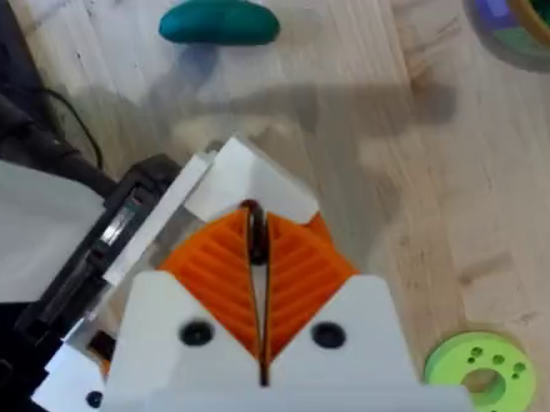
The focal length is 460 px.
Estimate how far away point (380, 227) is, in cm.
39.0
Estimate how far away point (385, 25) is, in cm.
35.3
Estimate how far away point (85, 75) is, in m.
0.386
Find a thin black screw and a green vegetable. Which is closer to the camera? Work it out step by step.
Thin black screw: at (254, 231), depth ~ 18.8 cm
Green vegetable: at (218, 21), depth ~ 33.8 cm
Depths: 18.8 < 33.8
Closer to the camera: thin black screw
